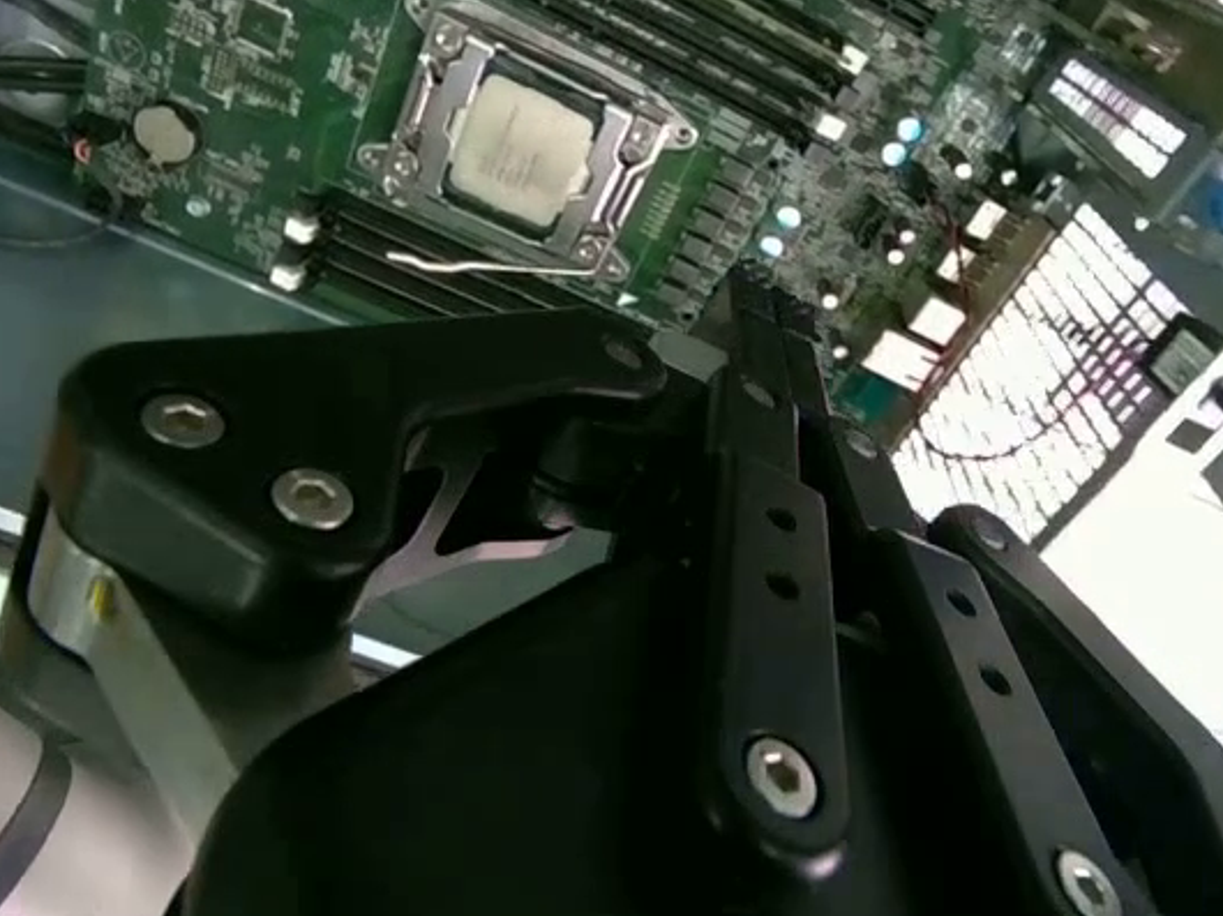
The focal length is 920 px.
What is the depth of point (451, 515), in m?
0.101
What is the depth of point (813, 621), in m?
0.079
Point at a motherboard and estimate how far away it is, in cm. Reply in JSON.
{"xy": [411, 79], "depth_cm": 30.1}
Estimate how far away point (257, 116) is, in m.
0.313
